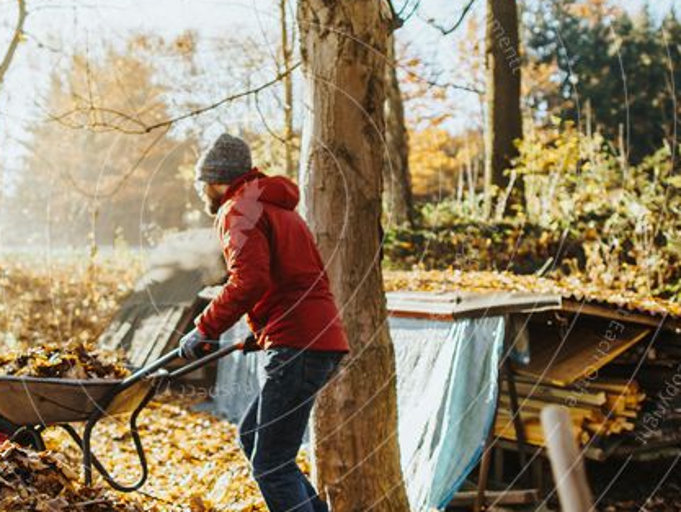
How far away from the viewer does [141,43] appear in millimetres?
5167

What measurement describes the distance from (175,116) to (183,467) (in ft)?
9.47

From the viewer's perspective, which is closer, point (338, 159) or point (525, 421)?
point (338, 159)

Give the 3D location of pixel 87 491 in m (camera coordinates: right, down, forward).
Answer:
(-1.29, 1.20, 3.23)

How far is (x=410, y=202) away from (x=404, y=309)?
5992 millimetres

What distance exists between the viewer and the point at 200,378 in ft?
26.8

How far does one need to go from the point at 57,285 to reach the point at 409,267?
514 cm

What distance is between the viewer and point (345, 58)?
3.56 meters

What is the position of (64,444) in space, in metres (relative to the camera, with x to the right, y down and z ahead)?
(-2.36, 1.60, 5.39)

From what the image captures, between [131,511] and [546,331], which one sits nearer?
[131,511]

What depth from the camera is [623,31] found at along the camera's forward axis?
23.1 meters

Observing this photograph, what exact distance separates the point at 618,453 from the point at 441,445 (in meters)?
1.71

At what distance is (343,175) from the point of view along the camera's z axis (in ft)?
11.9

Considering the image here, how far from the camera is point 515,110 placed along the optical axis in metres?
10.4

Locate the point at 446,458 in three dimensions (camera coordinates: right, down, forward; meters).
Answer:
(0.75, 1.47, 4.98)

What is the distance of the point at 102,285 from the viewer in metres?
8.34

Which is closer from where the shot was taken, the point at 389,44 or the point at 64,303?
the point at 389,44

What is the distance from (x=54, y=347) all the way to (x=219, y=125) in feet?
7.76

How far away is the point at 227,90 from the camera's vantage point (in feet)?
16.0

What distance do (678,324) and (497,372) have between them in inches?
68.9

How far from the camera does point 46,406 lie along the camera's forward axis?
3.29 metres

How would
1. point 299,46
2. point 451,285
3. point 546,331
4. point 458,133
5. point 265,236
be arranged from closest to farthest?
point 265,236, point 299,46, point 546,331, point 451,285, point 458,133

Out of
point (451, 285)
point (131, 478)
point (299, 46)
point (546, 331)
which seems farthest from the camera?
point (451, 285)
